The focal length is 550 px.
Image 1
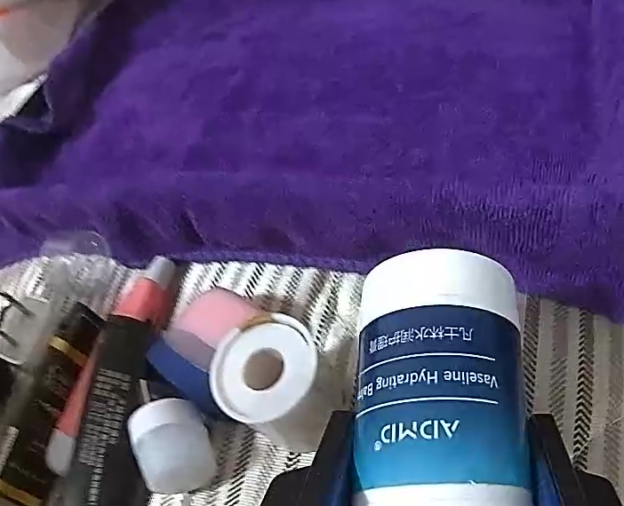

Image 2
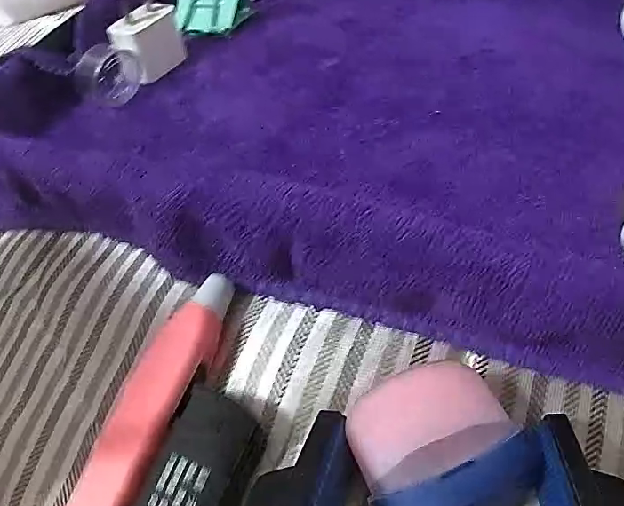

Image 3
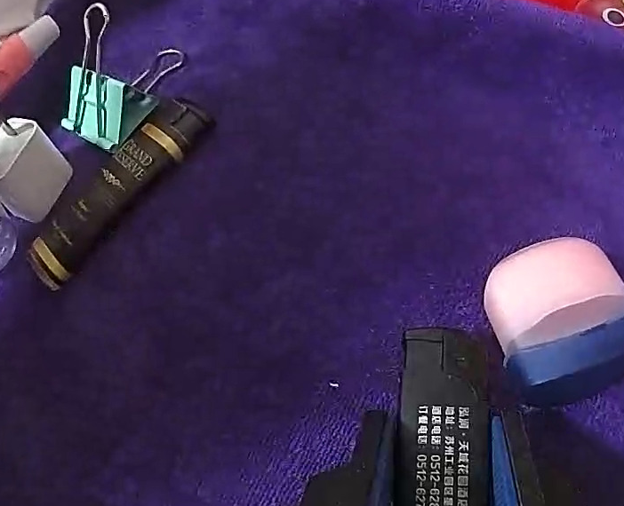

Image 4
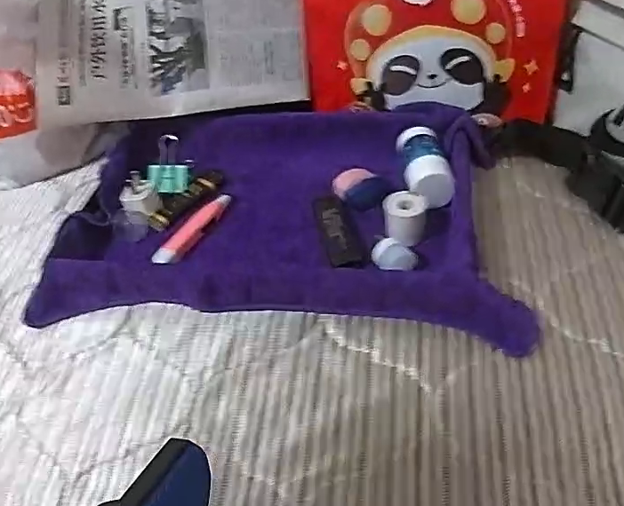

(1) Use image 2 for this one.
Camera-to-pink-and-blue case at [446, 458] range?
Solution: 9.7 centimeters.
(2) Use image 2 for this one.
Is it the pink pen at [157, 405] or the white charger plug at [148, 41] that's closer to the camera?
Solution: The pink pen.
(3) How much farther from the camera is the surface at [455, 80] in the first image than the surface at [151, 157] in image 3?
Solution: 4.1 centimeters.
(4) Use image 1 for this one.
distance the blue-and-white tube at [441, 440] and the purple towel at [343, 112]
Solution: 16.9 centimeters.
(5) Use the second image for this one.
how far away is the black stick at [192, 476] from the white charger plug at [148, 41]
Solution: 19.0 centimeters.
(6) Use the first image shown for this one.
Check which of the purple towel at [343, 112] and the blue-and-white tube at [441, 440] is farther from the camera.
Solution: The purple towel.
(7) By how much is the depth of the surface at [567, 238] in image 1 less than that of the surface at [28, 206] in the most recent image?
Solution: 42.1 centimeters.
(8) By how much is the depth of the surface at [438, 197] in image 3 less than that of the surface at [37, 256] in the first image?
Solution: 10.1 centimeters.
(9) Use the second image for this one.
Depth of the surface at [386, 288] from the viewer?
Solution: 12.7 centimeters.
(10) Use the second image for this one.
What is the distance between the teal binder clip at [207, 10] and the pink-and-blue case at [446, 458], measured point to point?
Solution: 24.2 centimeters.
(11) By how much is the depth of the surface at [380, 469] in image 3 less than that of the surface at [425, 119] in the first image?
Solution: 11.5 centimeters.
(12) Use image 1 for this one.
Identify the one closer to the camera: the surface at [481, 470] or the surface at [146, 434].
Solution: The surface at [481, 470].
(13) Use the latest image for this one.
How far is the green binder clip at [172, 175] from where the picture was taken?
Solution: 49.7 centimeters.
